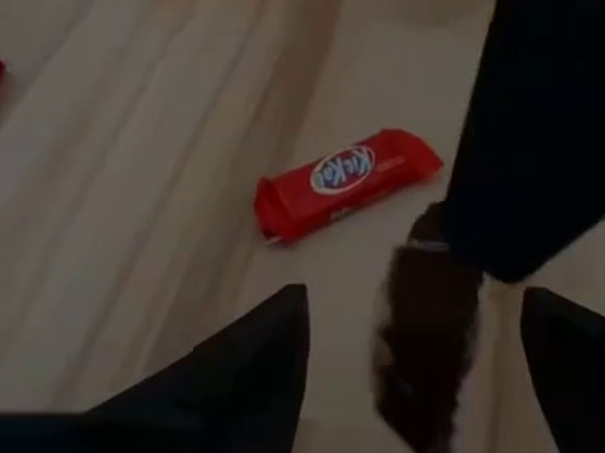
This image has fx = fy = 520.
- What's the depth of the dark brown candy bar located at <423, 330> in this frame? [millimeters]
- 217 millimetres
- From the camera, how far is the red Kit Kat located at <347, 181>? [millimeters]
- 244 millimetres
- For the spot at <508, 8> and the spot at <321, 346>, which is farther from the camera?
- the spot at <321, 346>
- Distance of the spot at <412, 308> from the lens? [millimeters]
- 222 millimetres
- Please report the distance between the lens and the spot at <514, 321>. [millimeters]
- 217 millimetres
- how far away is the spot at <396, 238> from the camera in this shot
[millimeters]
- 239 millimetres
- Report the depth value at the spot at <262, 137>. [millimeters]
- 270 millimetres
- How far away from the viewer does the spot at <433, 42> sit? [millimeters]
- 304 millimetres
